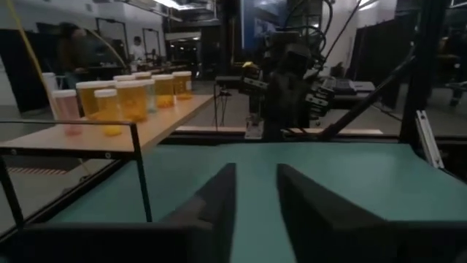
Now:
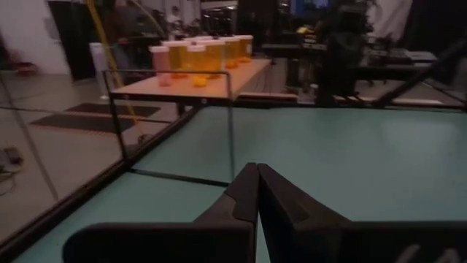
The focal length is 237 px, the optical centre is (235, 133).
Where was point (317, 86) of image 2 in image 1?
[263, 120]
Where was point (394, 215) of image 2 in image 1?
out of view
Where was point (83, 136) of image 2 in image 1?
[26, 175]
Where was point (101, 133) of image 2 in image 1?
[49, 170]
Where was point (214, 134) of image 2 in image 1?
[150, 179]
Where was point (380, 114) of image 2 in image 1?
[325, 147]
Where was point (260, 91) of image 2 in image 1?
[210, 126]
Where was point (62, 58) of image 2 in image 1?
[7, 89]
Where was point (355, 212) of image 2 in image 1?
out of view
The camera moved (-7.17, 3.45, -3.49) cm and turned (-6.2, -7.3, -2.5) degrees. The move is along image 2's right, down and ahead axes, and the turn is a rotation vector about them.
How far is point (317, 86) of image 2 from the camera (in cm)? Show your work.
In image 1: (263, 120)
Lens distortion: small
Without the rotation = (263, 120) rotated by (6.2, 7.3, 2.5) degrees = (296, 95)
Parallax in x = 296 − 317 = -21 px
Pixels from centre = 296 − 235 = 61 px
Depth = (focal length × move right − pixels from centre × move ahead) ÷ parallax = (237 × (-7.17) − 61 × (-3.49)) ÷ (-21) = (-1699.29 − (-212.89)) ÷ (-21) = -1486.4 ÷ (-21) = 70.8 cm
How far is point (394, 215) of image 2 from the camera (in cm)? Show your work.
In image 1: out of view, so can't triangulate
Estimated depth ≈ 31.2 cm
